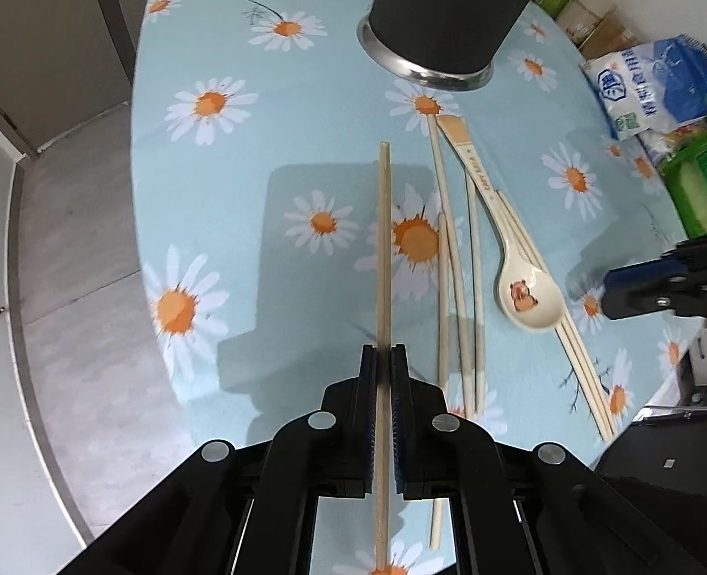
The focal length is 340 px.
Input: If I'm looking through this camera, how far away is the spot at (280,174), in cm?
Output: Approximately 18.3 cm
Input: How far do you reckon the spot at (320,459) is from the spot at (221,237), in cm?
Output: Approximately 13.3 cm
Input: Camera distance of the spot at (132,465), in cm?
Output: Approximately 85.9 cm
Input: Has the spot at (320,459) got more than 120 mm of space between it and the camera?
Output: No
